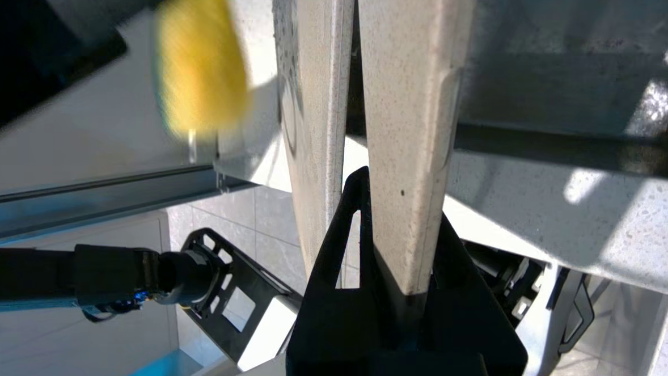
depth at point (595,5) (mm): 466
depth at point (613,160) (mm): 362
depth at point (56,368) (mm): 2285
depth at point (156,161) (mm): 620
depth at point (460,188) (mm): 407
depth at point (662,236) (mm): 306
